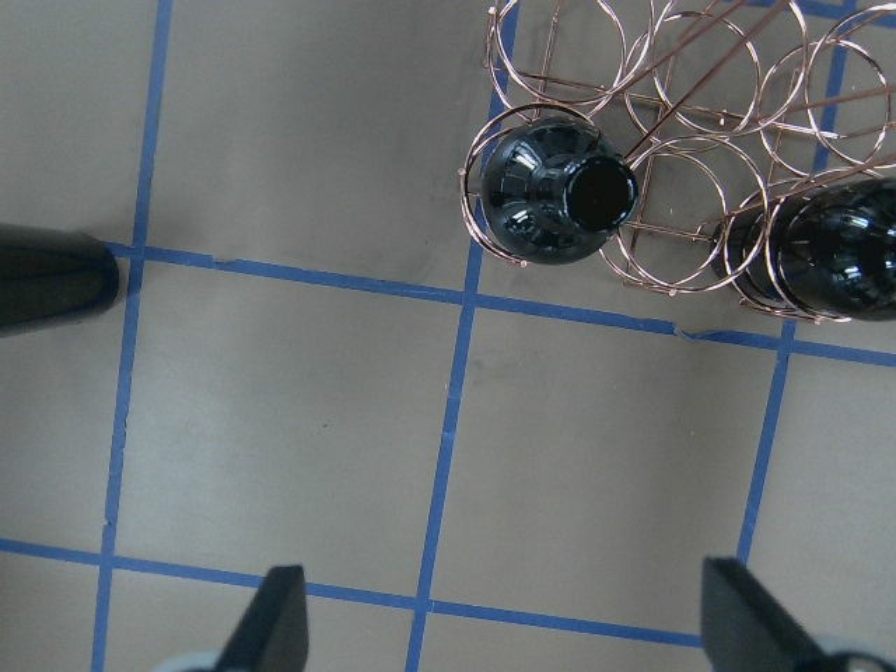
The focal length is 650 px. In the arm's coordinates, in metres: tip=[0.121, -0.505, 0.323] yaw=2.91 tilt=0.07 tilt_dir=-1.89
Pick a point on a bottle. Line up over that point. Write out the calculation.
Bottle: at (557, 188)
Where the gripper would land: (466, 394)
Error right in the image ≈ 0.027 m
Error up in the image ≈ 0.106 m
Image right, in the arm's axes = (cos(yaw), sin(yaw)) = (cos(2.91), sin(2.91)) = (-0.973, 0.230)
Image up, in the arm's axes = (-sin(yaw), cos(yaw)) = (-0.230, -0.973)
Move = error right × image right + error up × image up = 0.027 × (-0.973, 0.230) + 0.106 × (-0.230, -0.973) = (-0.051, -0.097) m
Target = tip + move = (0.121, -0.505) + (-0.051, -0.097) = (0.070, -0.602) m
Length of the move = √((-0.051)² + (-0.097)²) = 0.110 m
Lined up before the move (within 0.02 m)? 0.110 ≥ 0.02, so no
